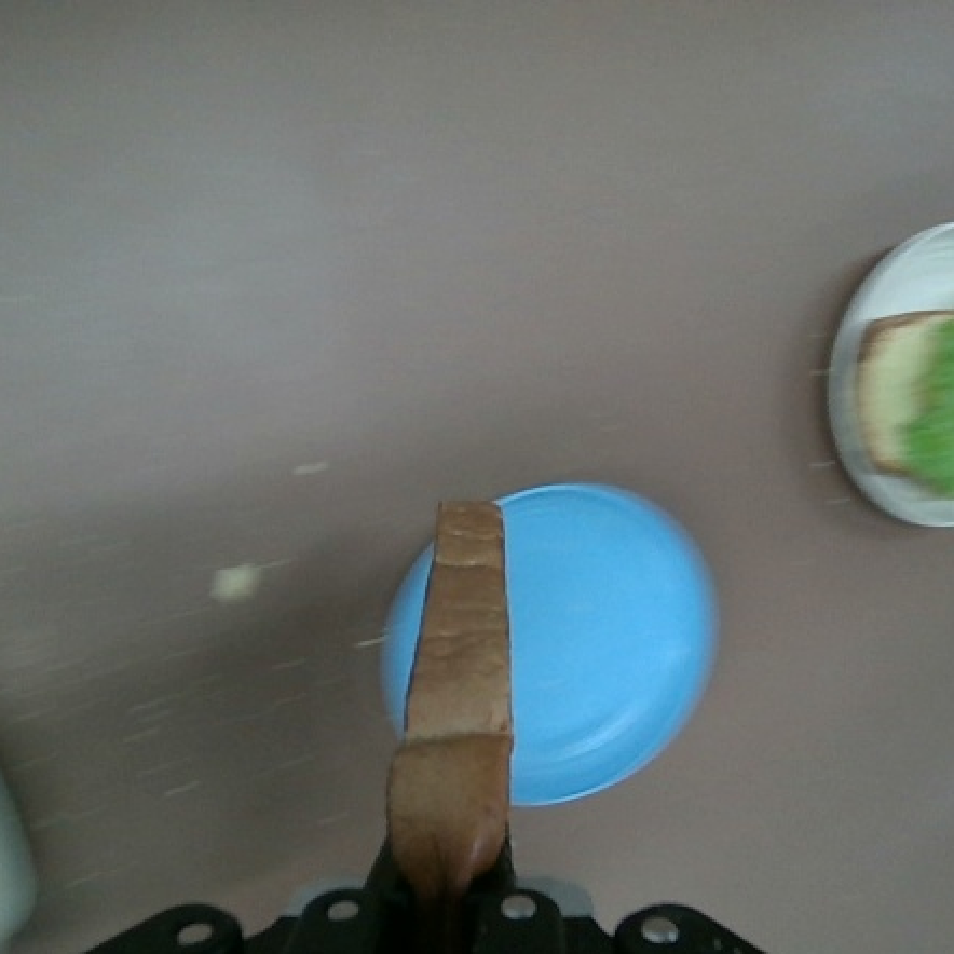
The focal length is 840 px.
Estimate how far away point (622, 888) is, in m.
0.570
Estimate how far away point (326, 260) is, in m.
0.445
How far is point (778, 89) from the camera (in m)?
0.497
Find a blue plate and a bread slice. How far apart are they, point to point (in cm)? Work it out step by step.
Blue plate: pixel (609, 583), depth ≈ 51.8 cm
Bread slice: pixel (901, 344), depth ≈ 52.5 cm
Gap across the image ≈ 23.9 cm
Depth gap = 52.5 − 51.8 = 0.7 cm
Straight-line distance = √(gap across the image² + depth gap²) = √(23.9² + 0.7²) = 23.9 cm
